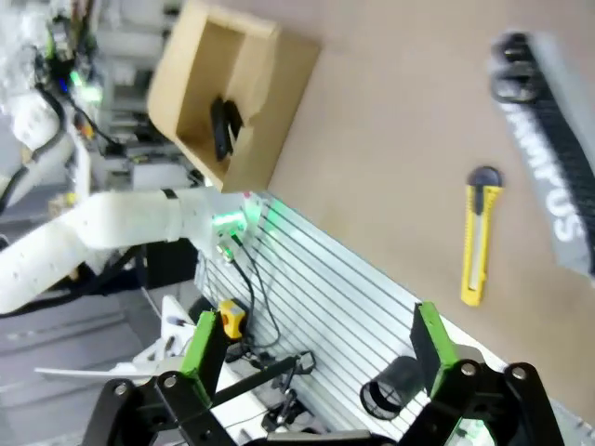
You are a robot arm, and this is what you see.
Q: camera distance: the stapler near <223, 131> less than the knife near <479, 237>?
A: No
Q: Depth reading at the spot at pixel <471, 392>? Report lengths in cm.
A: 8.5cm
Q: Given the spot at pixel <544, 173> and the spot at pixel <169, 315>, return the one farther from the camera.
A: The spot at pixel <169, 315>
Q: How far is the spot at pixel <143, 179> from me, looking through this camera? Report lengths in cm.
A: 241.1cm
